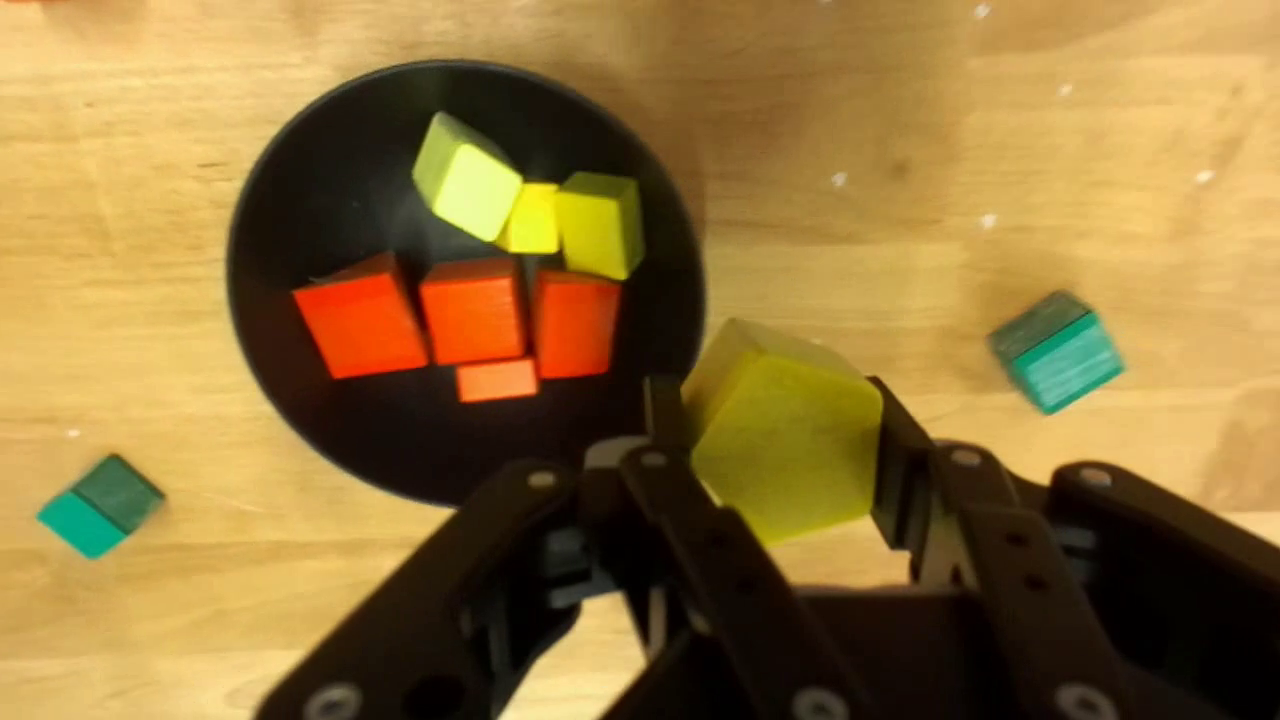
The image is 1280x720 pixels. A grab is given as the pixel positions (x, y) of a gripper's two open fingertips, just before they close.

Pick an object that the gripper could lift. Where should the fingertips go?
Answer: [[53, 451], [143, 546]]

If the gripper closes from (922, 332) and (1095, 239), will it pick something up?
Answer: No

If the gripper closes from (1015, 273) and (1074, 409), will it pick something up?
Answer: Yes

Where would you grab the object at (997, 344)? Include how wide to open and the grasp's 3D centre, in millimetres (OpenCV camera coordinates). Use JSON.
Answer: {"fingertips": [[983, 384], [1105, 308]], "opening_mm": 63, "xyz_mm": [190, -8, 349]}

